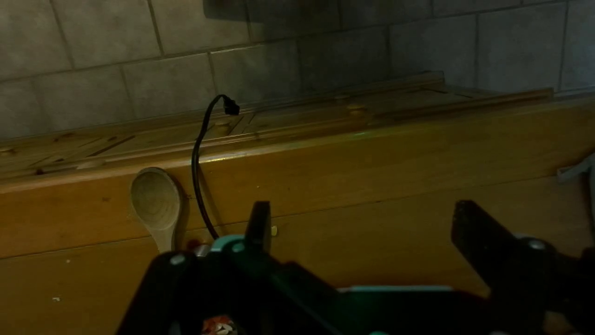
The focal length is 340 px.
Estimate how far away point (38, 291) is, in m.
0.428
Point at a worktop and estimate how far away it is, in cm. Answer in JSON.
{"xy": [371, 172], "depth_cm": 39.5}
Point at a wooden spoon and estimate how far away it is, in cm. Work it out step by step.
Position in the image: (155, 200)
Opposite edges: (135, 214), (181, 204)
Size in pixels = √((181 - 135)² + (214 - 204)²) = 47 px
True size ≈ 5.1 cm
Distance from the camera = focal length · true size / size in pixels = 340 · 5.1 / 47 = 36.9 cm
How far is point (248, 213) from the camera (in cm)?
40.5
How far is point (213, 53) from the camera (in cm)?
72.8
